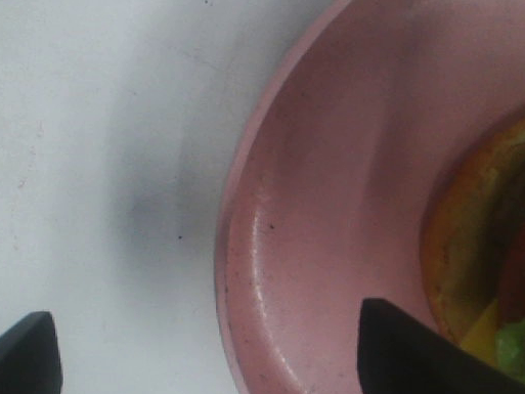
required lateral move for the burger at (476,259)	Right.
the pink plate at (321,238) side relative to gripper (left/right)	Right.
gripper approach offset of the pink plate at (321,238)	5 cm.
